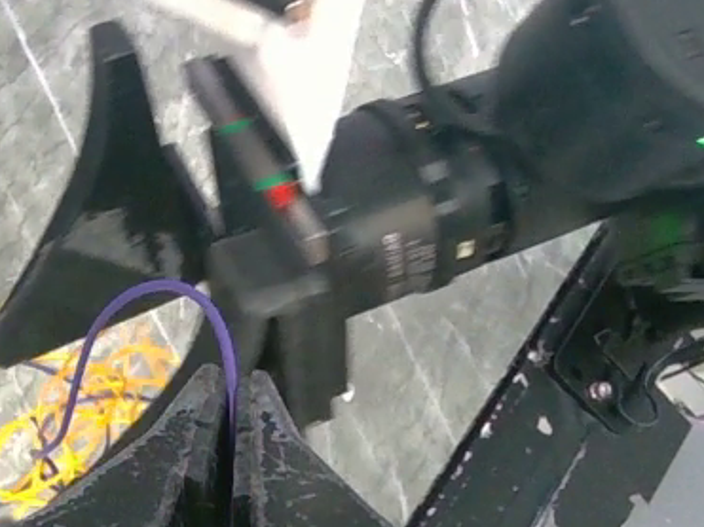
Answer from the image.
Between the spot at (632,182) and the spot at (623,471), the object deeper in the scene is the spot at (623,471).
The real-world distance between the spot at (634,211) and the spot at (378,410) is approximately 0.23 metres.
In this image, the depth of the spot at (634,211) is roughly 0.27 metres.
